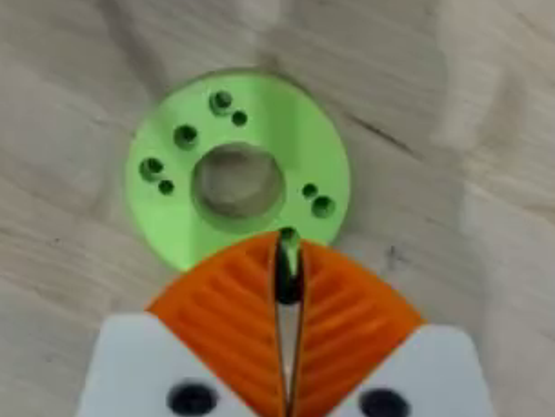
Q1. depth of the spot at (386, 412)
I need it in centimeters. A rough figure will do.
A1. The camera is 13 centimeters from the spot at (386, 412).

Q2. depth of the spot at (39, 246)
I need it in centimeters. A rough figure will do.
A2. The camera is 29 centimeters from the spot at (39, 246).

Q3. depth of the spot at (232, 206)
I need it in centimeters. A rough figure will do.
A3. The camera is 28 centimeters from the spot at (232, 206).

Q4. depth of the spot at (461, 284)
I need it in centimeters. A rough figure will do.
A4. The camera is 30 centimeters from the spot at (461, 284).

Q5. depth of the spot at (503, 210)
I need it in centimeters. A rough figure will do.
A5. The camera is 29 centimeters from the spot at (503, 210).

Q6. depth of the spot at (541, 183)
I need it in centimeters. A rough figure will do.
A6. The camera is 29 centimeters from the spot at (541, 183).

